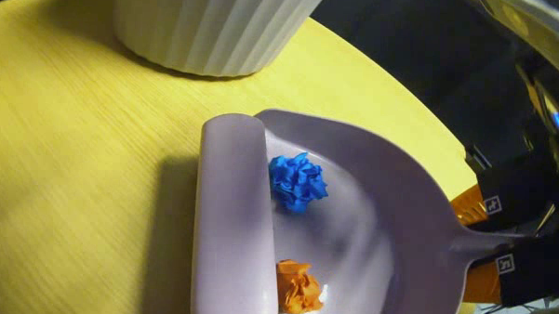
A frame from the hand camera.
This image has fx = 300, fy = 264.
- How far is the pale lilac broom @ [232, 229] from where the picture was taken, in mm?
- 122 millimetres
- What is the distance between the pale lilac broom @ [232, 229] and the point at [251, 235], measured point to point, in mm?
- 9 millimetres
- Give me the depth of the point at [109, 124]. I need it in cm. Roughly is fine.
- 20 centimetres
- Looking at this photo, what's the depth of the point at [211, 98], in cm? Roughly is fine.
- 26 centimetres
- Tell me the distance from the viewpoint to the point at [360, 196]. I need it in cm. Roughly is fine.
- 25 centimetres
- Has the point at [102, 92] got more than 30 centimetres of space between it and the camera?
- Nope
